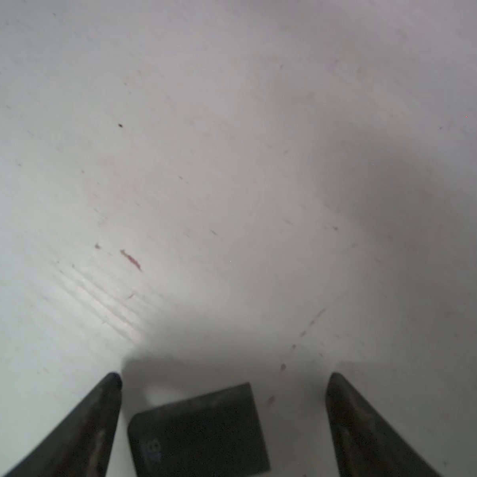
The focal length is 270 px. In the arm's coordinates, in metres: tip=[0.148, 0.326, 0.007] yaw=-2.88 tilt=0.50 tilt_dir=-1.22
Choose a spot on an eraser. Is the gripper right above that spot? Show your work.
Eraser: pixel (200, 430)
Spot straight below the gripper: (219, 389)
Error right in the image ≈ -0.006 m
Error up in the image ≈ -0.010 m
Image right, in the arm's axes = (cos(yaw), sin(yaw)) = (cos(-2.88), sin(-2.88)) = (-0.966, -0.259)
Image up, in the arm's axes = (-sin(yaw), cos(yaw)) = (0.259, -0.966)
Move = error right × image right + error up × image up = -0.006 × (-0.966, -0.259) + (-0.010) × (0.259, -0.966) = (0.003, 0.011) m
New position = tip + move = (0.148, 0.326) + (0.003, 0.011) = (0.151, 0.337) m
Distance to move = √(0.003² + 0.011²) = 0.011 m
Lined up (within 0.02 m)? 0.011 < 0.02, so yes
